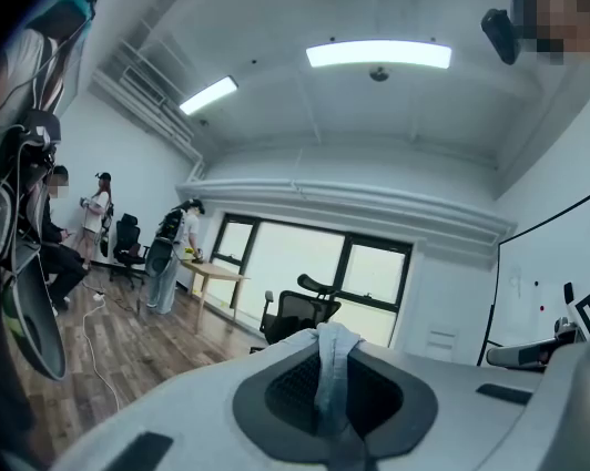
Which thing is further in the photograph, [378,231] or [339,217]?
[339,217]

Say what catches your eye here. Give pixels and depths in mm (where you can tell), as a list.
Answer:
- chair (297, 311): 1214 mm
- garment (332, 374)

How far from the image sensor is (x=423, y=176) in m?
1.71

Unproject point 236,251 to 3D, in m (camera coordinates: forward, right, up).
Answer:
(3.067, -1.078, -0.272)

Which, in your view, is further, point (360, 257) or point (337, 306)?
point (360, 257)

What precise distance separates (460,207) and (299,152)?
2.34 m

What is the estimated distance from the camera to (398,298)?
1747mm

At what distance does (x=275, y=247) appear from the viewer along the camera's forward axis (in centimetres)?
275.5

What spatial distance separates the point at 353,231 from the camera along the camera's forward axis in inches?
85.62

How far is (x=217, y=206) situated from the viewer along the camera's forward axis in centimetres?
322.3

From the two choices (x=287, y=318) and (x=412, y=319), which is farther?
(x=412, y=319)

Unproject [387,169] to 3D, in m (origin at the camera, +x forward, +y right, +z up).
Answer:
(1.934, 1.175, 0.907)

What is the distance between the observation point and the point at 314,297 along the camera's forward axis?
3.727 ft

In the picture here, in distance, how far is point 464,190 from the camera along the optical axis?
1.44 metres

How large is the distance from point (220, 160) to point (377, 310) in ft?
13.59

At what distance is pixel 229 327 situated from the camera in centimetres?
209.1

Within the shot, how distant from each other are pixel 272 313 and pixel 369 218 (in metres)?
1.98

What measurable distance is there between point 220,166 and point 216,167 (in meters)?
0.10
